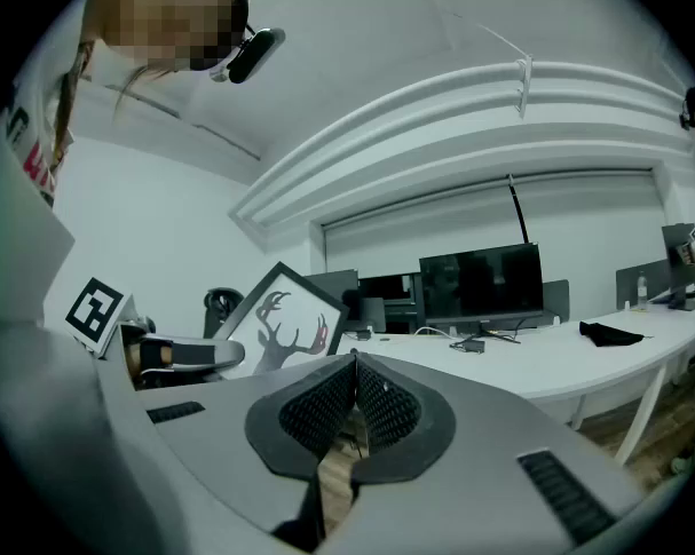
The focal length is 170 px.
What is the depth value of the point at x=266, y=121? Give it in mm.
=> 1667 millimeters.
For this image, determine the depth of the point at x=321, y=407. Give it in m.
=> I'd say 0.073 meters.
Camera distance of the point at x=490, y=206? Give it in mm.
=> I'd say 968 millimeters.
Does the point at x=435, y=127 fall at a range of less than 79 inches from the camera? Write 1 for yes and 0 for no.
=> 1
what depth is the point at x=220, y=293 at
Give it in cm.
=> Depth: 70.3 centimeters.
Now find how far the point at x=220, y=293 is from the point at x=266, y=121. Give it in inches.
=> Best guess: 93.3 inches.
